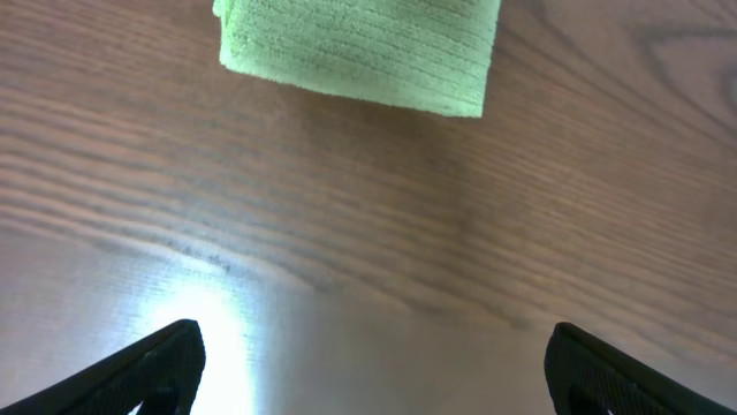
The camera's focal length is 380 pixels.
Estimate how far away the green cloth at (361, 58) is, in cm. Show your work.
Real span ≈ 16.1 cm
Endpoints: (220, 58), (489, 58)
Span in the image = 489 − 220 = 269 px
Depth = focal length × real span / span in the image = 380 × 16.1 / 269 = 22.7 cm
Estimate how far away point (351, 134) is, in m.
0.25
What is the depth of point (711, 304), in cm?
35.0
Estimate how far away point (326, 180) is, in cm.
25.3
